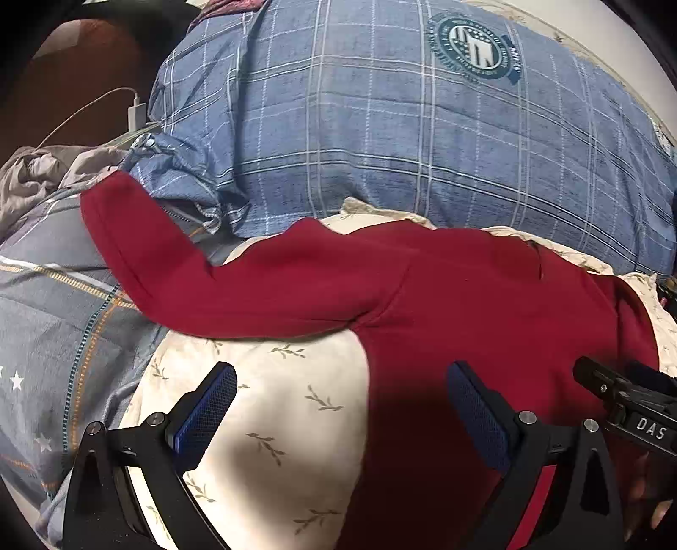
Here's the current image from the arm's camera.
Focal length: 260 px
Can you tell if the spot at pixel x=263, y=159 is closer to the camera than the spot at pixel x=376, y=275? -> No
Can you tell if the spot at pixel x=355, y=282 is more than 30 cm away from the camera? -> No
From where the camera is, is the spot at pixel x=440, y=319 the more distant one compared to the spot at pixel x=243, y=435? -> Yes
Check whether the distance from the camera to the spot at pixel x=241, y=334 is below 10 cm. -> No
